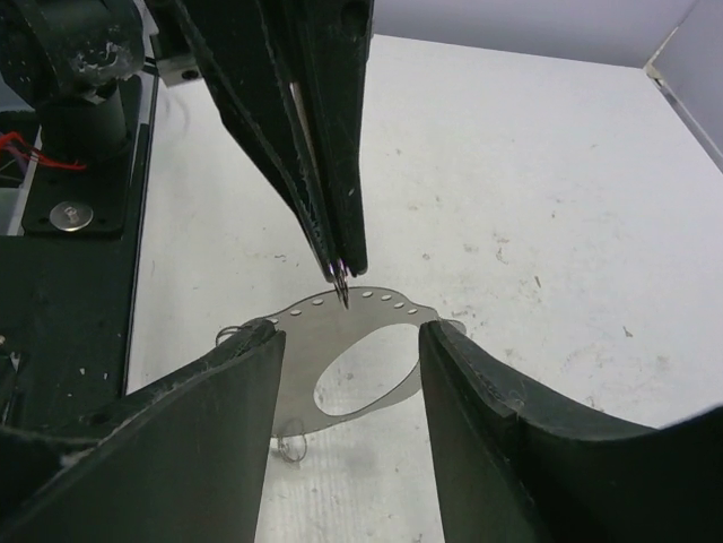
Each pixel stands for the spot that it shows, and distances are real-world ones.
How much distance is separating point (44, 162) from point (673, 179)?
687 millimetres

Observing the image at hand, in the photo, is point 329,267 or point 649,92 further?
point 649,92

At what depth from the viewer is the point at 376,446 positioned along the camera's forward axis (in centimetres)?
33.7

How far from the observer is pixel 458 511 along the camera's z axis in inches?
3.78

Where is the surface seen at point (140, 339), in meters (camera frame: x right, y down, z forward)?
(-0.155, 0.048, 0.343)

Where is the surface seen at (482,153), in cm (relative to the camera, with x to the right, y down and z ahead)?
(13.8, -13.4, 55.6)

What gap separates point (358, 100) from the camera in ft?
0.44

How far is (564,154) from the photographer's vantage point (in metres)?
0.59

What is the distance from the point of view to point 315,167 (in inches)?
5.76

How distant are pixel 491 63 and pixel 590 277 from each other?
1.170 ft

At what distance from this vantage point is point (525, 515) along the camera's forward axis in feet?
0.20

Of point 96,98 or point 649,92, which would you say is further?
point 649,92

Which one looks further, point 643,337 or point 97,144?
point 643,337

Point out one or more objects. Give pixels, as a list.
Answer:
- keyring (311, 356)

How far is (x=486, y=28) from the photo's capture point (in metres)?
0.72

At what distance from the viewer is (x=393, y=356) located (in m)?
0.38

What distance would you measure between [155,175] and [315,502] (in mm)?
303

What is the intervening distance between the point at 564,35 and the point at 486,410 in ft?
2.72
